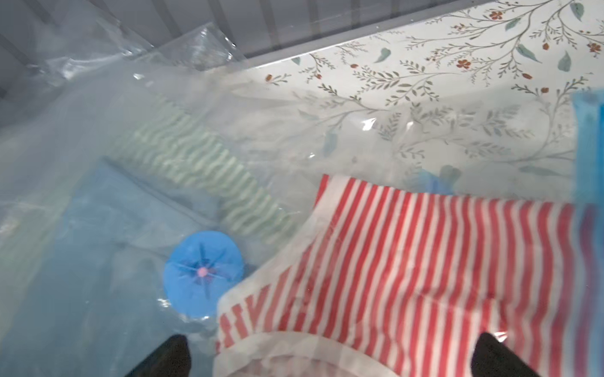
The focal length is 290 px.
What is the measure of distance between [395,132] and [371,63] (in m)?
0.10

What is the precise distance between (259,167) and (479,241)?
8.00 inches

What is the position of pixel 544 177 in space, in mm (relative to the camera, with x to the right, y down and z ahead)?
(219, -9, 239)

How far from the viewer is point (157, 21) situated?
0.35 m

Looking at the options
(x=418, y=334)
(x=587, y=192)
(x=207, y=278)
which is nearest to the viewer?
(x=418, y=334)

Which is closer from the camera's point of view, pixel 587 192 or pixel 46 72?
pixel 587 192

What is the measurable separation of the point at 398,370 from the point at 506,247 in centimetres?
10.3

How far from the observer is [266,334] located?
0.19 m

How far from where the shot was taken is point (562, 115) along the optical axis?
0.26 metres

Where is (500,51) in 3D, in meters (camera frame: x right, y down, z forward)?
(0.228, -0.148, 0.307)

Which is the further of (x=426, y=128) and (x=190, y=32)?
(x=190, y=32)

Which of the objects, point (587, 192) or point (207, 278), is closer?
point (207, 278)

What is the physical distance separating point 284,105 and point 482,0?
28.8cm

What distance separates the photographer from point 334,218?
21.6cm

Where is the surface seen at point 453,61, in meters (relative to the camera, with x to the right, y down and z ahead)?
(0.175, -0.137, 0.312)

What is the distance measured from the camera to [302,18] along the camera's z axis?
1.231 ft

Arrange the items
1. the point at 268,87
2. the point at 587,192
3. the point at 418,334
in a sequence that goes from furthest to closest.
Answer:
the point at 268,87 → the point at 587,192 → the point at 418,334

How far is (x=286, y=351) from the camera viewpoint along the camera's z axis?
0.18 meters

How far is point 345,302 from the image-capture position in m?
0.19

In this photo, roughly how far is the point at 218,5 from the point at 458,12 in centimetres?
29.5

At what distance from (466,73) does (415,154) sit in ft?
0.38

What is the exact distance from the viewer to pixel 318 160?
0.29 metres

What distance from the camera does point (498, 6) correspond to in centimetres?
33.7
